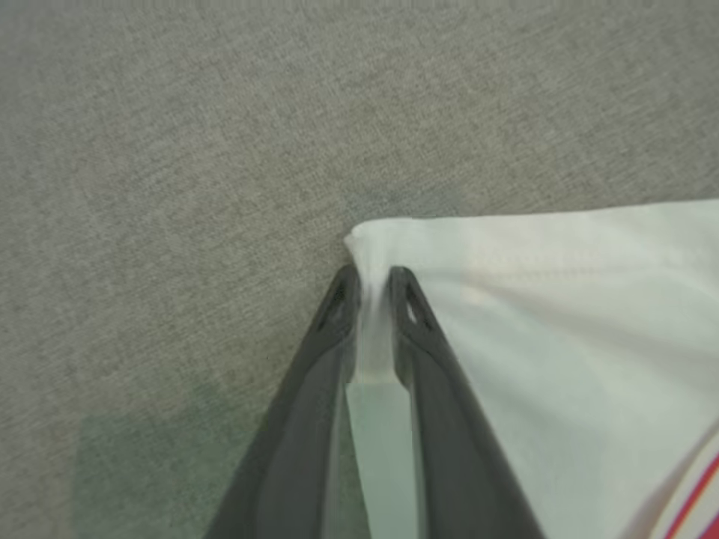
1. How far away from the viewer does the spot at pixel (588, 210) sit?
106 mm
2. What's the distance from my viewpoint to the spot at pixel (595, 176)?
107 mm
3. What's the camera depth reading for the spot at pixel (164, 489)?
100 mm
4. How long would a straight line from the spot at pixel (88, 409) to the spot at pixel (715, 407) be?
177 mm
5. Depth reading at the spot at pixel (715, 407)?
100 mm
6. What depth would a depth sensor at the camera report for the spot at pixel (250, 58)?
110 mm
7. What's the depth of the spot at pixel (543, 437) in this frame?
100 mm
